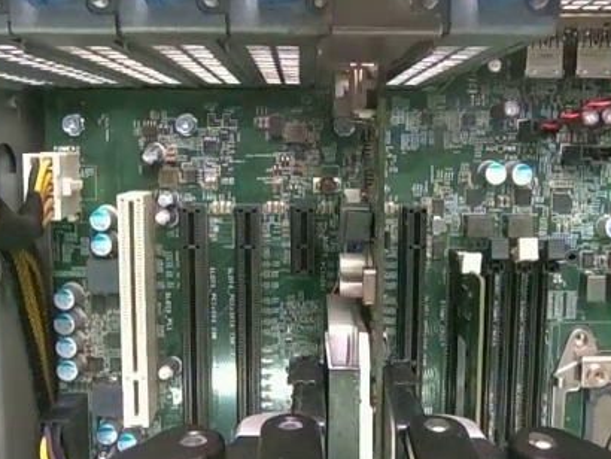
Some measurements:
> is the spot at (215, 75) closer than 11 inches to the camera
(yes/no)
Yes.
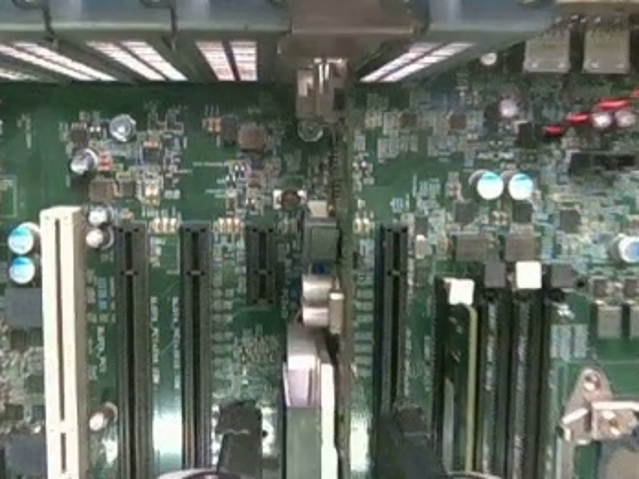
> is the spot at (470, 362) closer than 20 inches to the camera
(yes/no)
Yes.
